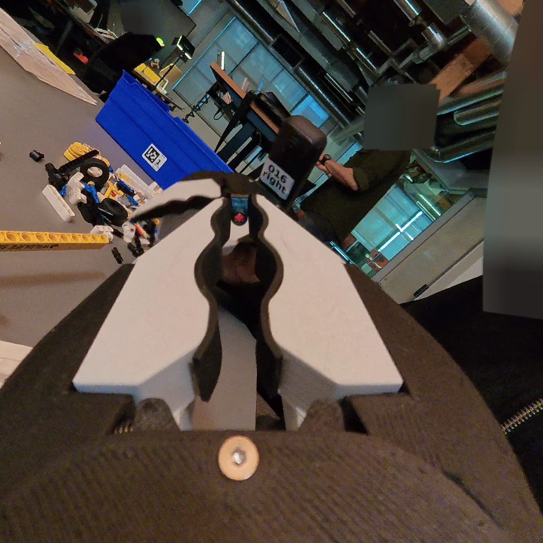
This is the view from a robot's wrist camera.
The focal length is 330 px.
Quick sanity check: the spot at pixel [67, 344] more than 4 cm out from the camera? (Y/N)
Y.
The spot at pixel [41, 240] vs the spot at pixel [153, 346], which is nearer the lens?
The nearer one is the spot at pixel [153, 346].
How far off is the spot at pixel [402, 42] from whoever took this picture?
It's about 382.9 cm away.
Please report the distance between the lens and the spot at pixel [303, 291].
Roughly 8.7 cm from the viewpoint.
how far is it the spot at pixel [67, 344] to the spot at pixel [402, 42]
About 494.3 cm, straight-line.
